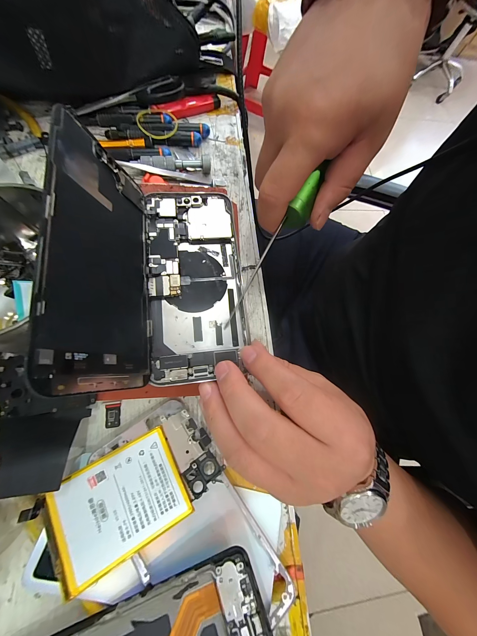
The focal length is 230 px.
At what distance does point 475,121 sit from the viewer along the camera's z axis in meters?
0.200

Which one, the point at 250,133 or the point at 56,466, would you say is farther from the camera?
the point at 250,133

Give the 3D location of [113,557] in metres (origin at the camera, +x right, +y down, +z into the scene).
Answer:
(-0.076, 0.145, 0.139)

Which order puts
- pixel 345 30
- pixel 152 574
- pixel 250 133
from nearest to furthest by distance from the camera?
pixel 345 30 → pixel 152 574 → pixel 250 133

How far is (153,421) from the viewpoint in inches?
7.20

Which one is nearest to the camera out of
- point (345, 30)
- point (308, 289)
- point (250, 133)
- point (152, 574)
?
point (345, 30)

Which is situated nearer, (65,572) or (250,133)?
(65,572)

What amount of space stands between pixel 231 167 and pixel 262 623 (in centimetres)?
38.7

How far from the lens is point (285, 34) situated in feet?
3.407

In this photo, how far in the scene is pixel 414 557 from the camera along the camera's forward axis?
0.186 metres

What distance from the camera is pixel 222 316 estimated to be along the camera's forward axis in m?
0.180

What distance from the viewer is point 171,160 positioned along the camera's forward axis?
252 mm

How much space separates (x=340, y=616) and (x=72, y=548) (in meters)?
1.145

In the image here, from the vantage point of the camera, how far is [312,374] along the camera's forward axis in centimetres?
18.0

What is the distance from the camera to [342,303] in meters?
0.334

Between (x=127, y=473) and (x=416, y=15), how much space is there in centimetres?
31.6

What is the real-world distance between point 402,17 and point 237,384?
21.5 centimetres

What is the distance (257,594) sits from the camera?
0.448 ft

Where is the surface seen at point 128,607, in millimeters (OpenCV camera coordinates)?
(-65, 170, 134)

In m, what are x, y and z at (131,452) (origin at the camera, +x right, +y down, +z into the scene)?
(-0.076, 0.095, 0.161)

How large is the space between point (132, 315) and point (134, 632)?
184 millimetres

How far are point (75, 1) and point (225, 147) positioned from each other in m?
0.175
